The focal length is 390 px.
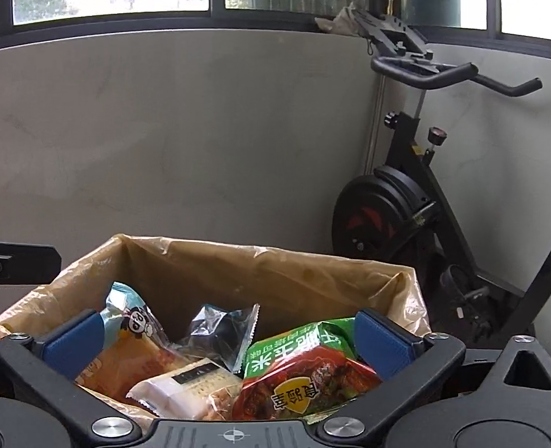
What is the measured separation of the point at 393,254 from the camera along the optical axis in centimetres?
125.7

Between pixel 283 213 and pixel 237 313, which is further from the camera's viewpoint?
pixel 283 213

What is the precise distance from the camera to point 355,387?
0.247m

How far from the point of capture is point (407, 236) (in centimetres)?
119.3

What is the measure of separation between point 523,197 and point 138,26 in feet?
4.508

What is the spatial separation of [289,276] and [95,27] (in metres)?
1.123

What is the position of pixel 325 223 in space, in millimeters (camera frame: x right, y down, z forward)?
(215, -2, 1691)

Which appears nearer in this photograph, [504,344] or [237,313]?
[237,313]

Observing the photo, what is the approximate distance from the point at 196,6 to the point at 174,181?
2.123 ft

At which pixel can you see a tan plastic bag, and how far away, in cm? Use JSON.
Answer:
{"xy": [273, 268], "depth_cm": 36.8}

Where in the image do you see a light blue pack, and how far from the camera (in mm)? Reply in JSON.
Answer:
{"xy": [125, 310], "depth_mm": 296}

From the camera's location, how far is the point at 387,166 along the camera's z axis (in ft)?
4.157

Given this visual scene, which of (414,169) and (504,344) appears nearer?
(504,344)

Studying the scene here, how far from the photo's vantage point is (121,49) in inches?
39.71

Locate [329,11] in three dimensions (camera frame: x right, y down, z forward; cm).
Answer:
(26.0, -92.4, 155.4)

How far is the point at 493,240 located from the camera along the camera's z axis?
49.44 inches

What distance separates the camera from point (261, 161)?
55.04 inches

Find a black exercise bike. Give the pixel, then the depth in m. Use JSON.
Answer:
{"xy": [438, 194], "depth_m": 1.108}

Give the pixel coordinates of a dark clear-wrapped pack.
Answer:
(220, 326)

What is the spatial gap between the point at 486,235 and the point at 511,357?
140.3 centimetres

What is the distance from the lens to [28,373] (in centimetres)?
6.5

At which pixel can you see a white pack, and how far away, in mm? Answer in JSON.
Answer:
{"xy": [183, 389], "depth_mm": 267}
